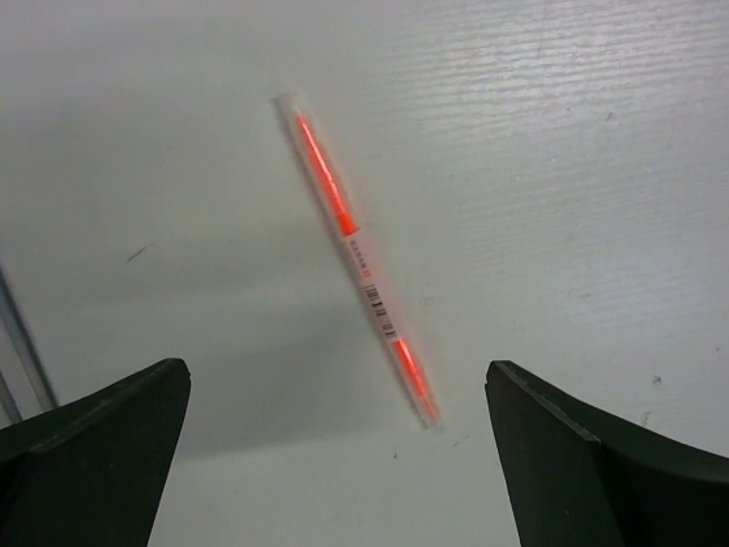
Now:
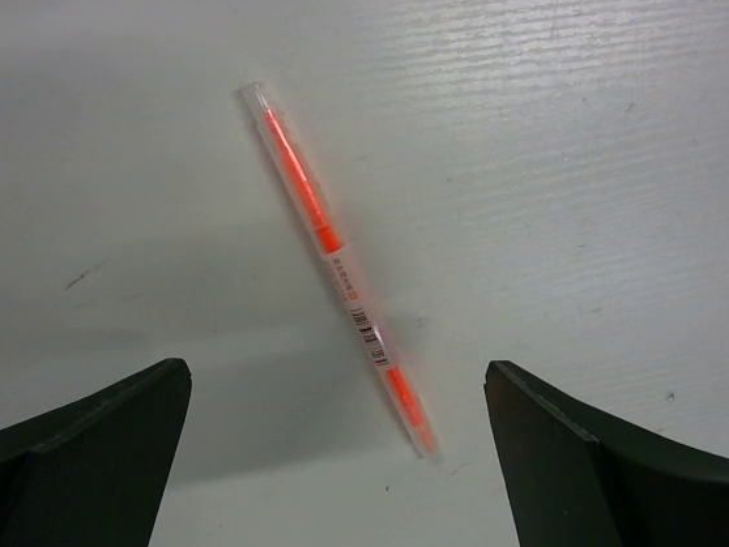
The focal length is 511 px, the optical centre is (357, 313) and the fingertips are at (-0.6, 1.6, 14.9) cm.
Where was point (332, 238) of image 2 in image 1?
[349, 223]
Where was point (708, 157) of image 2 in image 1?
[682, 160]
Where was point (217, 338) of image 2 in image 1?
[248, 309]
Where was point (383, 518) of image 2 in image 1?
[390, 485]
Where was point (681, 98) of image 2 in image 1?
[655, 109]
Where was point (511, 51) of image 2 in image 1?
[504, 68]
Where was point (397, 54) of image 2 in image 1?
[407, 69]
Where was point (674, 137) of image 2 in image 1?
[650, 143]
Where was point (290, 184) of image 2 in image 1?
[315, 177]
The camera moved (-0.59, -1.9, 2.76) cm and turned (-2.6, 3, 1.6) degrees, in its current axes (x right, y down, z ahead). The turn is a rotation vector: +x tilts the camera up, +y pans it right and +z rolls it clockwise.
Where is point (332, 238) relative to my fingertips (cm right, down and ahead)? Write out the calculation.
In image 1: (349, 223)
Lens distortion: small
Corrected for the turn = (349, 223) rotated by (2.6, -3, -1.6) degrees = (319, 199)
Shift in y = 199 - 238 = -39 px
Pixels from centre = 199 - 313 = -114 px
Depth = (focal length · move down - pixels from centre · move ahead) / shift = (511 · (-1.9) - (-114) · 2.76) / (-39) = (-970.9 - (-314.64)) / (-39) = -656.26 / (-39) = 16.8 cm
Right of the camera = (x - centre x) · depth / focal length = (332 - 357) · 16.8 / 511 = -0.8 cm
Down from the camera = (y - centre y) · depth / focal length = (238 - 313) · 16.8 / 511 = -2.5 cm
Offset = (right, down, depth) - fingertips = (-0.8, -2.5, 16.8) - (-0.6, 1.6, 14.9) = (-0.2, -4.1, 1.9) cm
Is that point where the fingertips would close? no
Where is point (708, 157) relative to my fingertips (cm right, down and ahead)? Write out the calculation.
In image 1: (682, 160)
Lens distortion: small
Corrected for the turn = (682, 160) rotated by (2.6, -3, -1.6) degrees = (645, 131)
Shift in x = 645 - 708 = -63 px
Pixels from centre = 645 - 357 = 288 px
Depth = (focal length · move right - pixels from centre · move ahead) / shift = (511 · (-0.59) - 288 · 2.76) / (-63) = (-301.49 - 794.88) / (-63) = -1096.37 / (-63) = 17.4 cm
Right of the camera ≈ 12.1 cm
Down from the camera ≈ -5.5 cm
Offset = (right, down, depth) - fingertips = (12.1, -5.5, 17.4) - (-0.6, 1.6, 14.9) = (12.7, -7.1, 2.5) cm
Is that point where the fingertips would close? no
